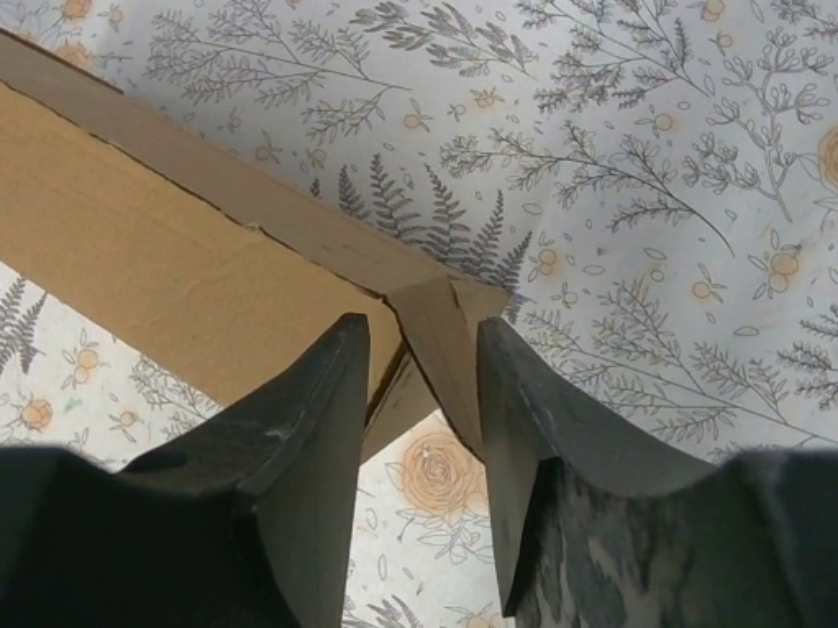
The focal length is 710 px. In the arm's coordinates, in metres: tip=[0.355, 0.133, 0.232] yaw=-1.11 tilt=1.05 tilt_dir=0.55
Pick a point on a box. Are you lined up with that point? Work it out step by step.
Box: pixel (207, 263)
Spot straight below the gripper: (461, 340)
Offset right in the picture ≈ -0.069 m
Offset up in the picture ≈ 0.022 m
Picture right, in the arm's axes = (cos(yaw), sin(yaw)) = (cos(-1.11), sin(-1.11)) = (0.445, -0.896)
Picture up, in the arm's axes = (-sin(yaw), cos(yaw)) = (0.896, 0.445)
Move = offset right * picture right + offset up * picture up = -0.069 * (0.445, -0.896) + 0.022 * (0.896, 0.445) = (-0.011, 0.072) m
Target = tip + move = (0.355, 0.133) + (-0.011, 0.072) = (0.344, 0.205) m
Distance to move = sqrt((-0.011)^2 + 0.072^2) = 0.073 m
Lined up (within 0.02 m)? 0.073 >= 0.02, so no
